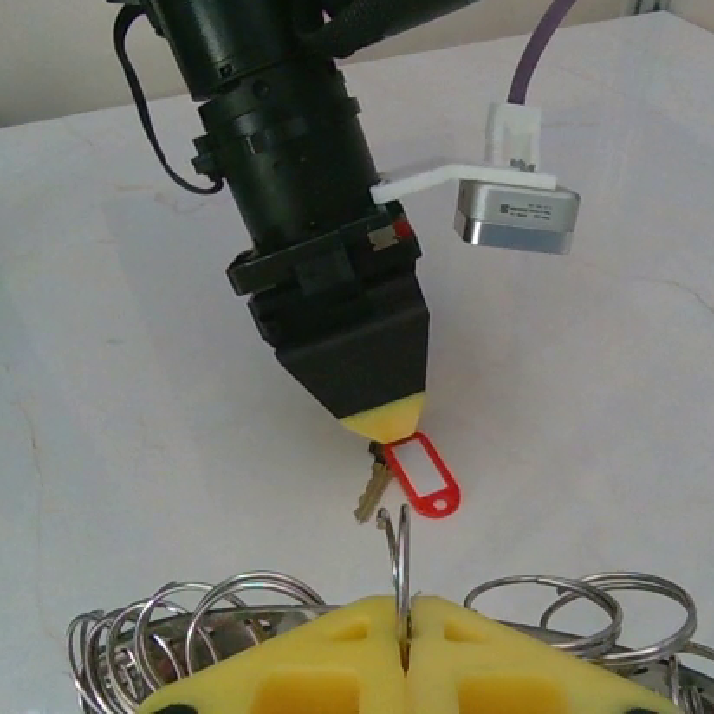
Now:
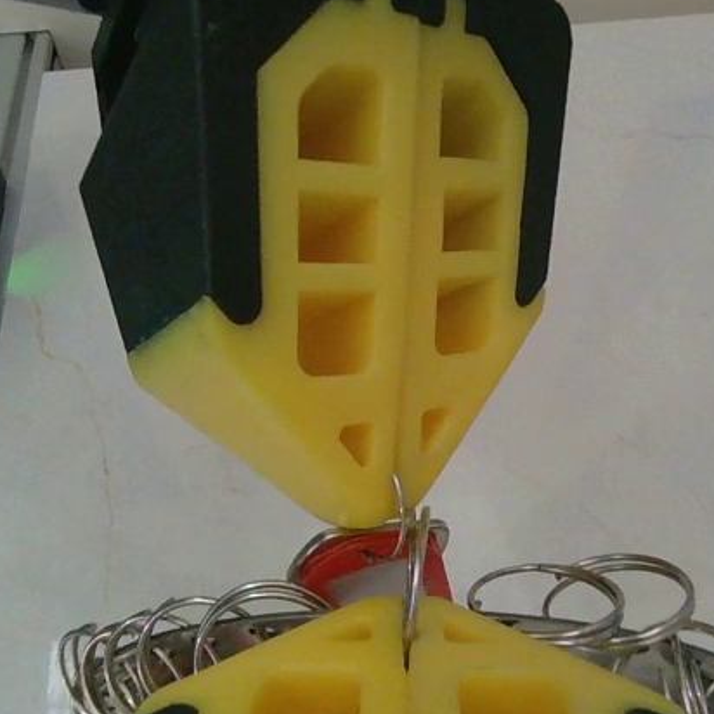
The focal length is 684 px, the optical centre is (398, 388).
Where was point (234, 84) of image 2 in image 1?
moved
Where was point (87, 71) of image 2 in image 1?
[8, 128]
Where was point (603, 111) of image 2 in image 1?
[475, 113]
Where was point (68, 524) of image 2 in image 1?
[1, 492]
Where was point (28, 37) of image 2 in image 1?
out of view
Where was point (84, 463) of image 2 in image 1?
[14, 443]
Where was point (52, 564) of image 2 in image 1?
out of view
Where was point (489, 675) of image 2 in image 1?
on the gripper
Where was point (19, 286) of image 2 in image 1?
out of view
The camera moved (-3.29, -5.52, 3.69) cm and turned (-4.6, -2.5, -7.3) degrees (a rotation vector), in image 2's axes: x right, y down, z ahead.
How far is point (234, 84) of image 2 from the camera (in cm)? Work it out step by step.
Match in image 1: it moved, so can't triangulate
Depth ≈ 6.5 cm
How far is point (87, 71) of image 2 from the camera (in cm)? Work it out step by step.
Match in image 1: (8, 128)
Lens distortion: small
Without the rotation = (8, 128) rotated by (4.6, 2.5, 7.3) degrees = (73, 23)
Disparity in y = 23 − 71 = -48 px
Pixels from centre = 23 − 388 = -365 px
Depth = (focal length × move down − pixels from centre × move ahead) ÷ disparity = (684 × (-5.52) − (-365) × 3.69) ÷ (-48) = (-3775.68 − (-1346.85)) ÷ (-48) = -2428.83 ÷ (-48) = 50.6 cm
